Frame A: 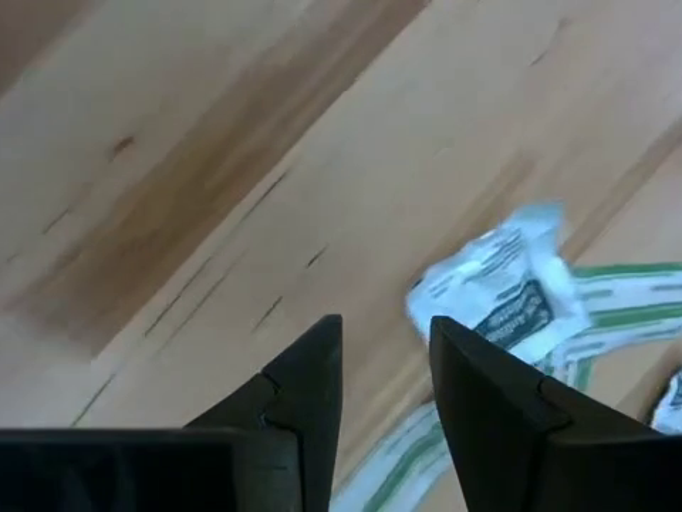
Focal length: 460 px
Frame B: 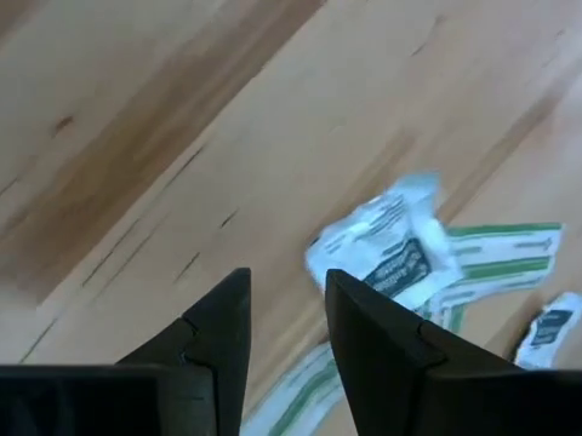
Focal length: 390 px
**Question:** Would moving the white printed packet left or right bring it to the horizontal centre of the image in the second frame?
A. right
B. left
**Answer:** B. left

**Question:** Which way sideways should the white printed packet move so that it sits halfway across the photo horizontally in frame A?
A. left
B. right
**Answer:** A. left

